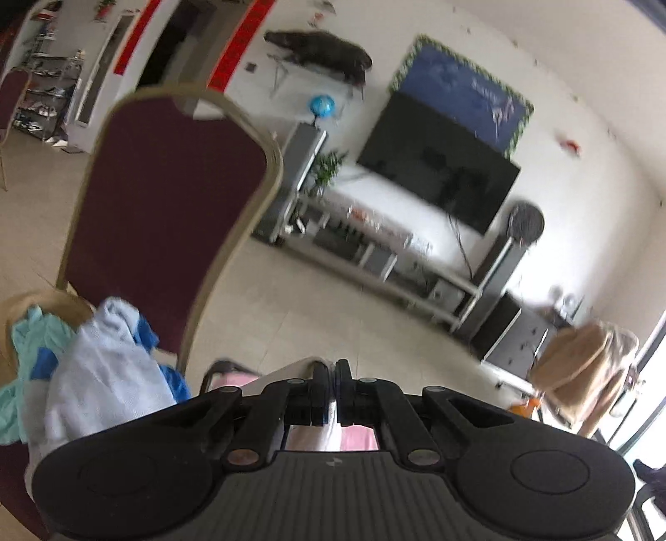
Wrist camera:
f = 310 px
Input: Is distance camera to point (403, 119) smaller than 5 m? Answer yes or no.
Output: Yes
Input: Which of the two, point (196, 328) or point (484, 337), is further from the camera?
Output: point (484, 337)
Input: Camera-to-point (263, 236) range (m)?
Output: 2.36
